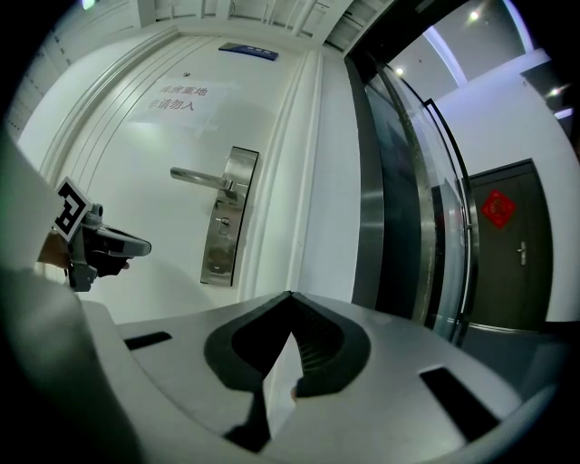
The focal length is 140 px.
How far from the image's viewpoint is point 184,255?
252 millimetres

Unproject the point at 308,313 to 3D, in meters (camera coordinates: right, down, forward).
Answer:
(0.011, 0.057, 0.083)

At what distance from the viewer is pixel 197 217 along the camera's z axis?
0.885ft

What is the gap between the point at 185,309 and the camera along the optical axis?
0.235m

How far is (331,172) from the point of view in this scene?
357 mm

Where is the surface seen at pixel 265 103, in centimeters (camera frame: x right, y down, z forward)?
(-8.3, -40.9, 35.2)

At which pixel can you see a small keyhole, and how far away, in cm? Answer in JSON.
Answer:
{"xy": [222, 222], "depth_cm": 27.8}

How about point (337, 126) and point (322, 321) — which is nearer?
point (322, 321)

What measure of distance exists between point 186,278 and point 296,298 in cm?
28.4

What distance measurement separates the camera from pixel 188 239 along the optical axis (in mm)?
259

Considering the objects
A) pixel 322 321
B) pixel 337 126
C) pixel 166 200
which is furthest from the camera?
pixel 337 126

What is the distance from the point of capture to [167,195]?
24.8 centimetres

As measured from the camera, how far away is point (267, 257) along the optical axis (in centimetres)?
27.4

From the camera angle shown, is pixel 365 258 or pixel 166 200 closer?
pixel 166 200

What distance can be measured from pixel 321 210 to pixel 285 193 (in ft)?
0.327

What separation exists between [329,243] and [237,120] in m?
0.428

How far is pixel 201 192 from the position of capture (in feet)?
0.910

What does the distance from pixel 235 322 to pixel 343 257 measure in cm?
33.3
